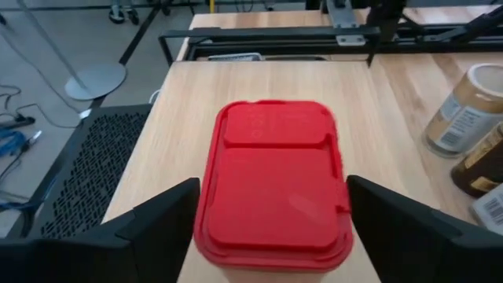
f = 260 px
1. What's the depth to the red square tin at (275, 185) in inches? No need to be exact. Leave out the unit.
3
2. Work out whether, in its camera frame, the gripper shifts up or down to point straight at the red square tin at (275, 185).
up
